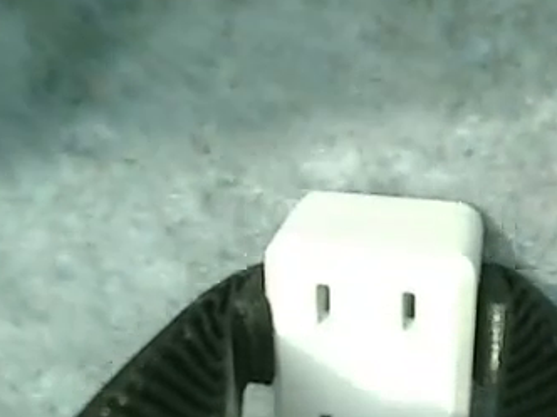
Work out whether point (27, 149) or point (494, 10) is the more distant one. Format: JSON
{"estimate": "point (27, 149)"}
Which of the white outlet socket at (374, 359) or point (36, 220) is the shorter distance from the camera? Format: JSON
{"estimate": "white outlet socket at (374, 359)"}
What's the camera depth reading for point (282, 171) in cm? Roughly is fine. Format: JSON
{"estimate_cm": 12}
is point (218, 208) closer than 22 cm to the camera
Format: JSON
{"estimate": true}
